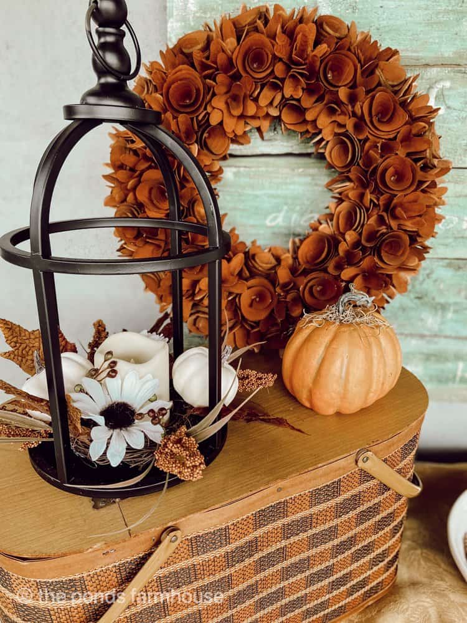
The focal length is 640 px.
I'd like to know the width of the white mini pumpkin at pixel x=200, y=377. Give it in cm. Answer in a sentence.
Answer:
The physical width of the white mini pumpkin at pixel x=200, y=377 comes out to 7.0cm.
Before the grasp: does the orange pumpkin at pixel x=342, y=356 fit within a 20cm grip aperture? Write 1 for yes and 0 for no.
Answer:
1
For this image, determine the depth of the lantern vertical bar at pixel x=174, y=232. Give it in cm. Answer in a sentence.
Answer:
Relative to the camera, the lantern vertical bar at pixel x=174, y=232 sits at a depth of 67.8cm.
